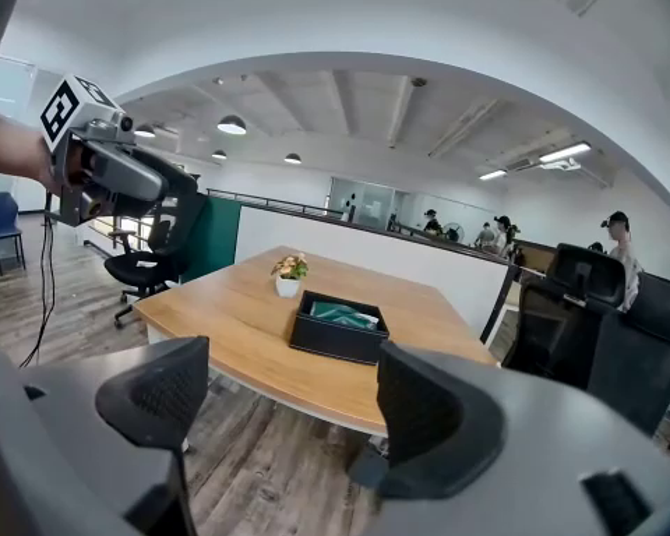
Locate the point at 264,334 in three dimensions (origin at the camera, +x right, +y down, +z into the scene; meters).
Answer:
(-0.164, 0.163, 0.484)

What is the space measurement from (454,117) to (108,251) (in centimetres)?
678.3

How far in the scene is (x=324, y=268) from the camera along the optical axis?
1.132 meters

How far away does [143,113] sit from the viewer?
3165mm

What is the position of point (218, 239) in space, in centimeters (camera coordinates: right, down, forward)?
(-88.7, -20.6, 144.6)

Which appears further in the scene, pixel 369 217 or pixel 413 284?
pixel 369 217

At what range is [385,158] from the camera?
600.2 centimetres

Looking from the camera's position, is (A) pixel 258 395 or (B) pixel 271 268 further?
(A) pixel 258 395

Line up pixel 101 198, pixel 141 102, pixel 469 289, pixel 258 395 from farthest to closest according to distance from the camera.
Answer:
pixel 141 102, pixel 469 289, pixel 258 395, pixel 101 198

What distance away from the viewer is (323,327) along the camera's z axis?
450 millimetres

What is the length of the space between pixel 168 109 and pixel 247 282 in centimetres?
663.8

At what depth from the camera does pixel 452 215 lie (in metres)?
6.200

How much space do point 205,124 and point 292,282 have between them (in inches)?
266.17

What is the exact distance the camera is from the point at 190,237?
1491 mm

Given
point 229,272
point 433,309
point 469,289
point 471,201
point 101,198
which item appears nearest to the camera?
point 101,198

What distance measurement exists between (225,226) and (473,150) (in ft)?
21.362

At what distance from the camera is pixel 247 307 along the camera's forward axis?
569 mm

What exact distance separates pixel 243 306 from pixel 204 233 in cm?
123.0

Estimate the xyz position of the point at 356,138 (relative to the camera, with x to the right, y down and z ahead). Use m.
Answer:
(0.797, -4.001, 5.931)

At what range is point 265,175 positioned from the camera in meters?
6.419

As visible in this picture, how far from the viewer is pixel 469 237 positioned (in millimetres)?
6223

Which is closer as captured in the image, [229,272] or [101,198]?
[101,198]

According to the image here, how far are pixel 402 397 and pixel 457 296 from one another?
1422 mm
